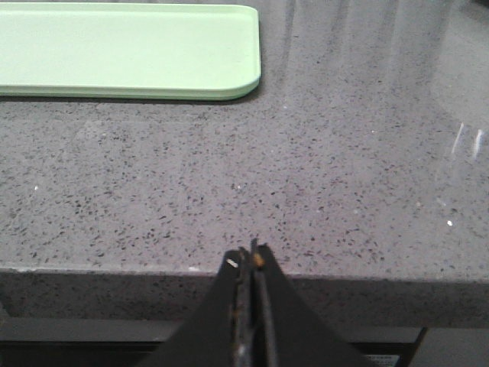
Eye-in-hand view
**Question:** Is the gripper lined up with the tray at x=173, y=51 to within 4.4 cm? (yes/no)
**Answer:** no

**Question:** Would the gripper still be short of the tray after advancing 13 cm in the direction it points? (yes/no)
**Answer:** yes

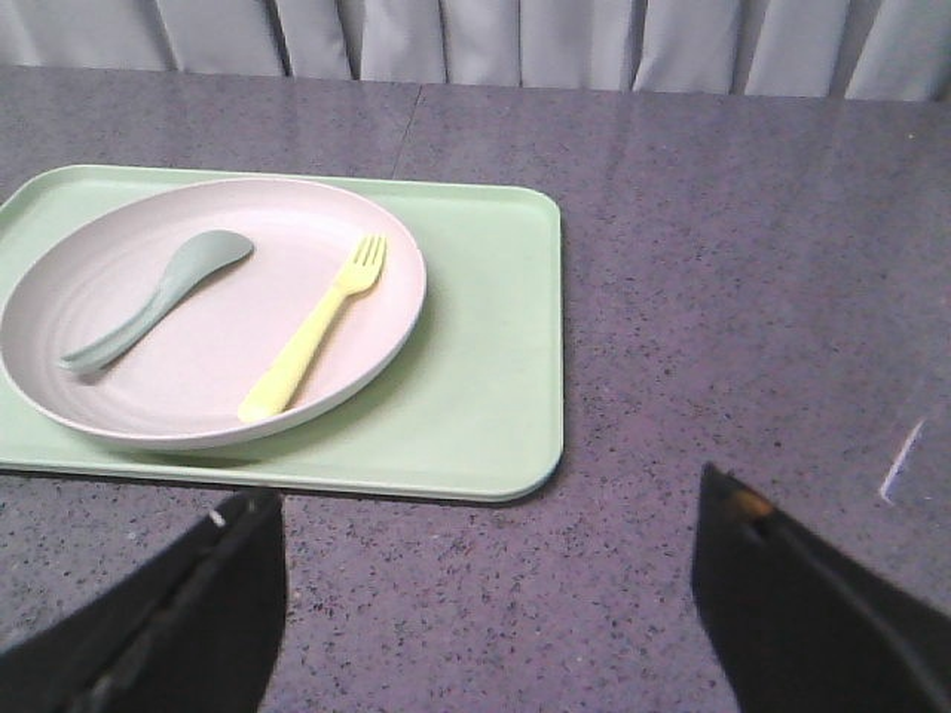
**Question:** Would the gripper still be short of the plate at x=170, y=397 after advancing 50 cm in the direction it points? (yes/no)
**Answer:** no

